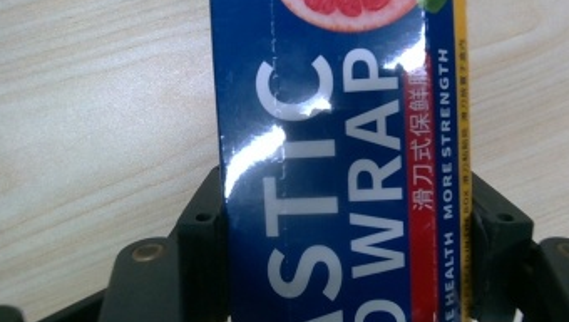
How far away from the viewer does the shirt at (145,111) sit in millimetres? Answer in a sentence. I can't spot any shirt.
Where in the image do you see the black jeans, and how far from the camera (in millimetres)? I can't tell, because I don't see any black jeans.
